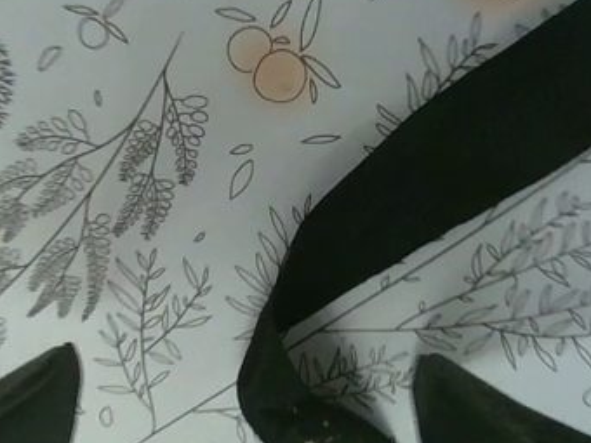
<question>Of the two, the surface at (73, 103) and the surface at (87, 438), which is closest to the camera?</question>
<answer>the surface at (73, 103)</answer>
<question>Guess how far the surface at (42, 410) is from the lens.</question>
<answer>approx. 11.8 centimeters</answer>
<question>Check which of the surface at (289, 263) and the surface at (19, 357) is farther from the camera.</question>
<answer>the surface at (19, 357)</answer>
<question>What is the depth value of the surface at (322, 209)?</question>
<answer>approx. 13.9 centimeters</answer>
